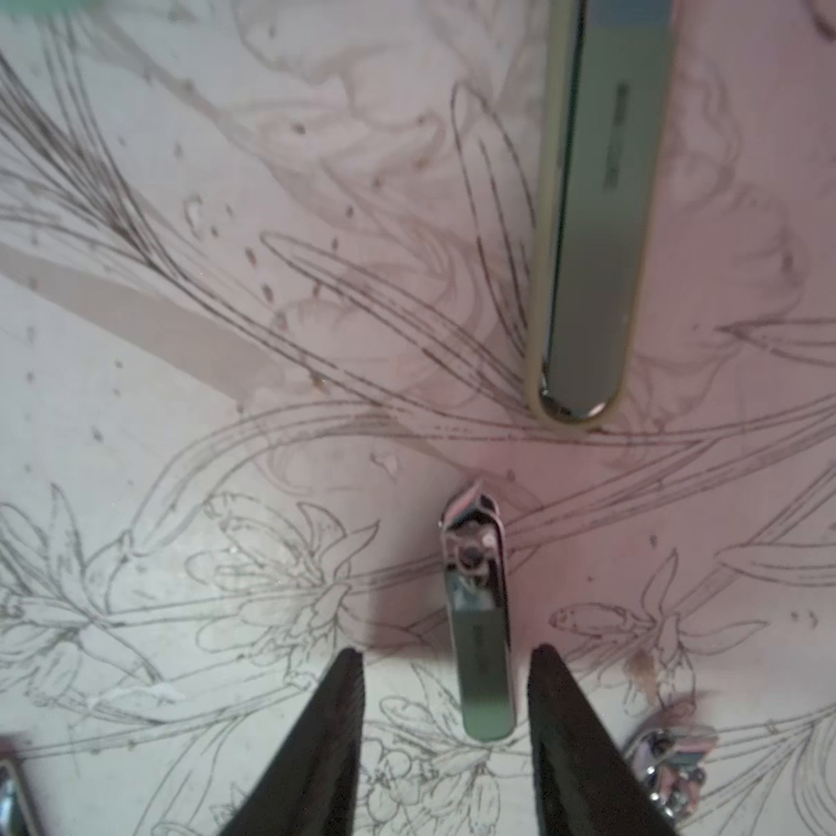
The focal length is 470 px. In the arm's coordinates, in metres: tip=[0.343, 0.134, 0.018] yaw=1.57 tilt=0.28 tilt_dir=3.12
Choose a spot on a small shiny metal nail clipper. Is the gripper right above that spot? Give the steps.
Small shiny metal nail clipper: at (479, 629)
Where the gripper would land: (449, 676)
Gap right in the image ≈ 0.006 m
Gap up in the image ≈ 0.011 m
Image right, in the arm's axes = (cos(yaw), sin(yaw)) = (cos(1.57), sin(1.57)) = (0.001, 1.000)
Image up, in the arm's axes = (-sin(yaw), cos(yaw)) = (-1.000, 0.001)
Move = gap right × image right + gap up × image up = 0.006 × (0.001, 1.000) + 0.011 × (-1.000, 0.001) = (-0.011, 0.006) m
Goal = tip + move = (0.343, 0.134) + (-0.011, 0.006) = (0.332, 0.140) m
Length of the move = √((-0.011)² + 0.006²) = 0.013 m
Lined up (within 0.02 m)? 0.013 < 0.02, so yes
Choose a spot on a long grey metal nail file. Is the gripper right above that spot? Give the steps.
Long grey metal nail file: at (591, 217)
Where the gripper would land: (449, 676)
Gap right in the image ≈ 0.023 m
Gap up in the image ≈ 0.082 m
Image right, in the arm's axes = (cos(yaw), sin(yaw)) = (cos(1.57), sin(1.57)) = (0.001, 1.000)
Image up, in the arm's axes = (-sin(yaw), cos(yaw)) = (-1.000, 0.001)
Move = gap right × image right + gap up × image up = 0.023 × (0.001, 1.000) + 0.082 × (-1.000, 0.001) = (-0.082, 0.023) m
Goal = tip + move = (0.343, 0.134) + (-0.082, 0.023) = (0.261, 0.157) m
Length of the move = √((-0.082)² + 0.023²) = 0.085 m
Lined up (within 0.02 m)? 0.085 ≥ 0.02, so no
